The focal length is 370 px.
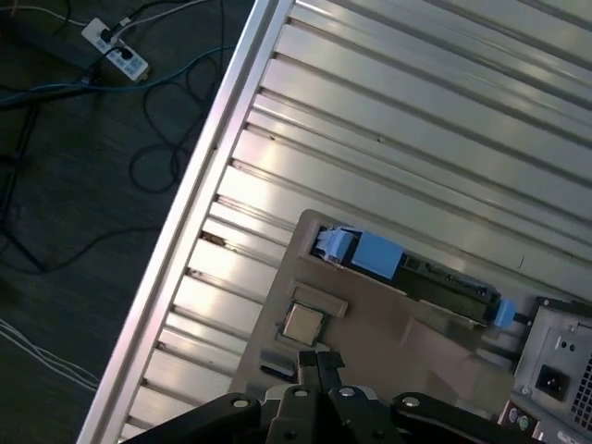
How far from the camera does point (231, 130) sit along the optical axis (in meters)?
0.37

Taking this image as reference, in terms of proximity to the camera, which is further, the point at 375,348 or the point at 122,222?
the point at 122,222

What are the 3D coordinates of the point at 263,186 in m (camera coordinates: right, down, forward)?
(-0.032, -0.042, 0.374)

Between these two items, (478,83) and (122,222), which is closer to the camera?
(478,83)

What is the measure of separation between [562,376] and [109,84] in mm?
1362

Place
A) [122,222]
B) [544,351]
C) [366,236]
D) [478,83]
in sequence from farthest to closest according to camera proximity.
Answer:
[122,222] → [478,83] → [544,351] → [366,236]

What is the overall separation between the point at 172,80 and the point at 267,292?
1074 millimetres

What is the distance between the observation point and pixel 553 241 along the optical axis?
382 millimetres

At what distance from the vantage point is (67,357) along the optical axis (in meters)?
1.18

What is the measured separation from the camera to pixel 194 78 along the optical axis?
3.980 feet

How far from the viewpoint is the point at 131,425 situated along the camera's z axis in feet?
1.20

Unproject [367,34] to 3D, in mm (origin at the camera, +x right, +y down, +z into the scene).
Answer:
(76, -201, 380)

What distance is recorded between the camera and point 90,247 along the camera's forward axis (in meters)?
1.19

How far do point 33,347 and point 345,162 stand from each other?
128.8 cm

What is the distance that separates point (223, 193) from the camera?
37.2 cm

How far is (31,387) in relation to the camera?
46.39 inches

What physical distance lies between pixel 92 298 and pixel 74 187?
367 millimetres

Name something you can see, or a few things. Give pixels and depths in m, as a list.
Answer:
- floor (82,140): 1.190 m
- small square chip (303,325): 0.351 m
- disk (408,269): 0.219 m
